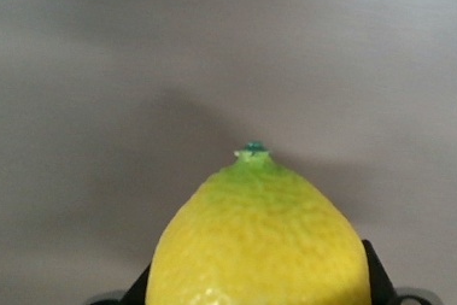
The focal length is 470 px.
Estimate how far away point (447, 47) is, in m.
0.188
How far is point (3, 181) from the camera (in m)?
0.203
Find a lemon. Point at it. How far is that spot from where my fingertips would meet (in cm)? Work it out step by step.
Where the fingertips would meet: pixel (268, 257), depth: about 16.4 cm
Lemon: pixel (257, 287), depth: about 9.8 cm
Ahead = object depth - fingertip depth = 9.8 - 16.4 = -6.6 cm
Right of the fingertips: about 0.2 cm
Down from the fingertips: about -1.7 cm
Straight-line distance = sqrt(ahead^2 + right^2 + down^2) = sqrt((-6.6)^2 + 0.2^2 + (-1.7)^2) = 6.8 cm
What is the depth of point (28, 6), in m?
0.185
